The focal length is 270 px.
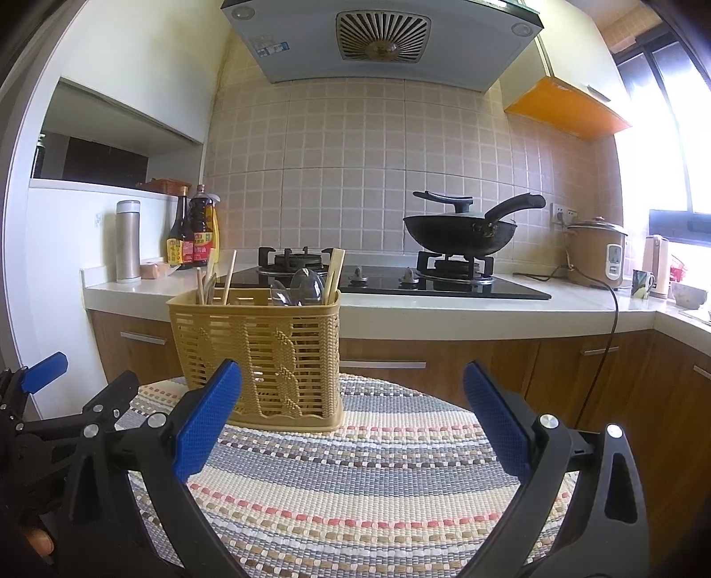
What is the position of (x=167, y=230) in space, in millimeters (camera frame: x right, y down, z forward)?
(-641, -205, 763)

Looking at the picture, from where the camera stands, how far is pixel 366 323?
39.6cm

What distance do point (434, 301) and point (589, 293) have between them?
0.530 meters

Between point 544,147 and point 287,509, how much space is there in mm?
1377

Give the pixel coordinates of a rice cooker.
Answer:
[598,254]

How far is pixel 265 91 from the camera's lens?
0.870 metres

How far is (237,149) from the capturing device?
921 mm

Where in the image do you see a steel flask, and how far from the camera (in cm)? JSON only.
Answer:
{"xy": [128, 242], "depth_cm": 49.1}

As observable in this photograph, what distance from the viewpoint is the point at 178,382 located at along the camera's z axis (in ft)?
1.103

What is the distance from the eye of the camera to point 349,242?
3.205ft

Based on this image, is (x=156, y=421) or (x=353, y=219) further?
(x=353, y=219)

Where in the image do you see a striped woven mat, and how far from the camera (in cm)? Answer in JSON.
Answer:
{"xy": [369, 480], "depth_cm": 20.4}

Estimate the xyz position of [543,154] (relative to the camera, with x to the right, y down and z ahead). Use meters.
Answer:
(0.814, -0.582, 0.865)

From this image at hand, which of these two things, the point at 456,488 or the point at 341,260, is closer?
the point at 456,488

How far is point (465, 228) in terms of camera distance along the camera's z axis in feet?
1.850

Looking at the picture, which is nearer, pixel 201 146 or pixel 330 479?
pixel 330 479

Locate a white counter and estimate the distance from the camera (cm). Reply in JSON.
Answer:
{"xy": [445, 307], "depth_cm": 39.7}

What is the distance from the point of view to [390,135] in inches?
35.32

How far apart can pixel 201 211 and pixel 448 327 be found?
0.867 metres

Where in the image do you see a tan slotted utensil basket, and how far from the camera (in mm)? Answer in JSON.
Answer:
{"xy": [262, 356], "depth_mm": 250}

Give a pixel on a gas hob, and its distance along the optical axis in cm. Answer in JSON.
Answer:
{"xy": [400, 280], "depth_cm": 52.4}

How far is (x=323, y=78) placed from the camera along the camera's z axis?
85.4 centimetres

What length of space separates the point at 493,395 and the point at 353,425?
0.241m
